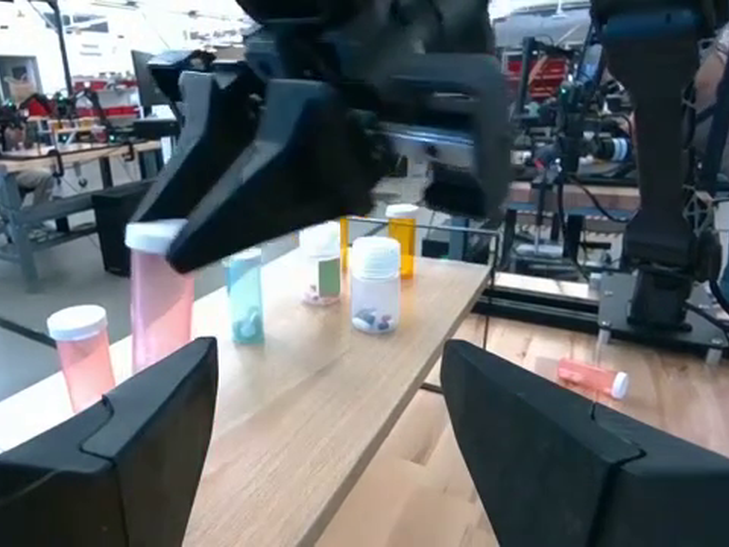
- Am I to the right of the pink bottle at 76,324, meaning I should slide left?
- Yep
- how far forward along the tool axis is the pink bottle at 76,324 relative to the finger tips
Roughly is fine. Say it as you would aloud.
- Twelve centimetres
